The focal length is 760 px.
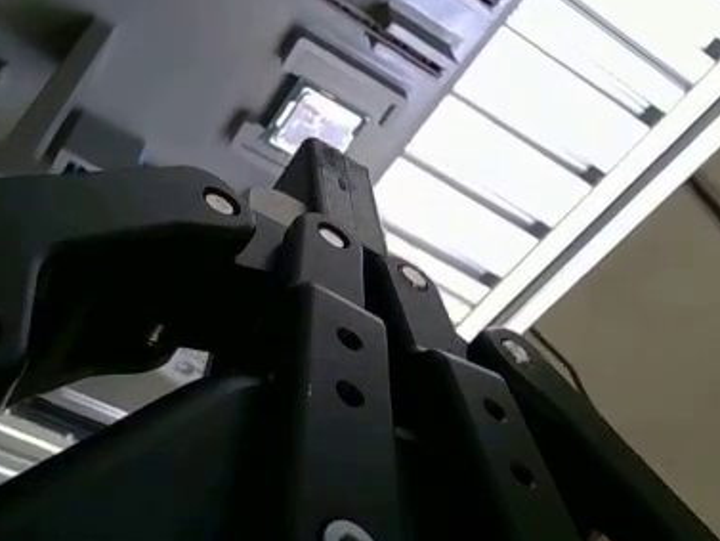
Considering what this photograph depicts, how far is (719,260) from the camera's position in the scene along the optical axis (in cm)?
146.2

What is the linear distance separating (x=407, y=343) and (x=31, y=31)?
10.92 inches

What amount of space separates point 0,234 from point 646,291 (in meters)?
1.533

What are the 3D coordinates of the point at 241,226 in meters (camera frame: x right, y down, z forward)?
(-0.018, -0.007, 0.111)

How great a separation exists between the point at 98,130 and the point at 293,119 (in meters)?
0.090

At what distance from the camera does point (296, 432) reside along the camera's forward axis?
2.85 inches

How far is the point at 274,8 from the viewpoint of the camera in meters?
0.314

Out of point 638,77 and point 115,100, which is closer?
point 115,100

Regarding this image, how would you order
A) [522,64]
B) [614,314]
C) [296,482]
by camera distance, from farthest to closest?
[614,314], [522,64], [296,482]

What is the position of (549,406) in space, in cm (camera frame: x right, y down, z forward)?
(2.5, 1.8, 10.6)

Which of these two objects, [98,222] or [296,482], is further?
[98,222]

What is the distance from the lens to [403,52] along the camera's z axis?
313 mm

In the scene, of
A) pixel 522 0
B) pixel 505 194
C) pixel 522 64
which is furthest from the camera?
pixel 505 194

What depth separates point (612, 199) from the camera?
0.397 metres

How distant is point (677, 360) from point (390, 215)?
1.389 metres

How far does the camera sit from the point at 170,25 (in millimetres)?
315

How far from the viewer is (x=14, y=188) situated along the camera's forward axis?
0.282ft

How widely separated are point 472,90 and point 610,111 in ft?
0.226

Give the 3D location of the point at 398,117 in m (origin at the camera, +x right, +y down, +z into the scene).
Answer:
(0.017, -0.070, 0.343)

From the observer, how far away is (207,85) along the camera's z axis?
0.333 m

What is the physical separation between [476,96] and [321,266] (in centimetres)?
26.5

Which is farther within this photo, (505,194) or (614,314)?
(614,314)

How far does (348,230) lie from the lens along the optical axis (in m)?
0.131
